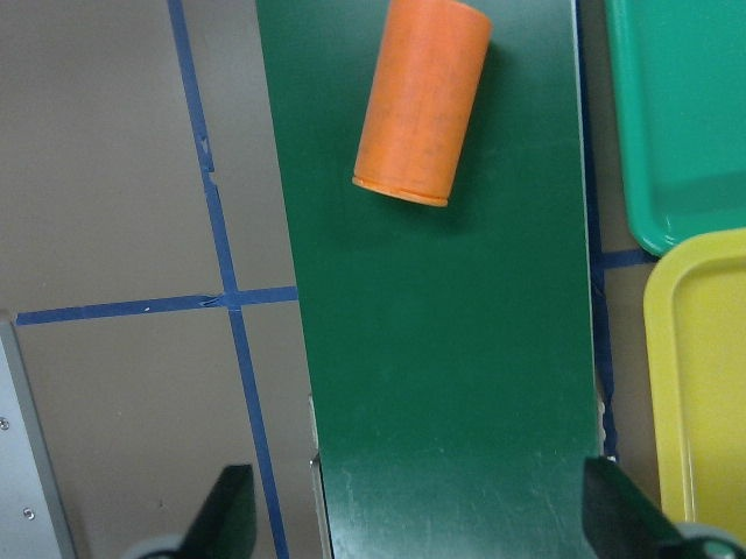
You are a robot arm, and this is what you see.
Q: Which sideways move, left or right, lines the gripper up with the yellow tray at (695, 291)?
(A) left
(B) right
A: B
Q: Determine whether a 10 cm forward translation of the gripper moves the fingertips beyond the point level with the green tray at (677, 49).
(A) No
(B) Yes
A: A
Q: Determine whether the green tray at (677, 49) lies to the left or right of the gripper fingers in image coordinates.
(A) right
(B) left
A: A
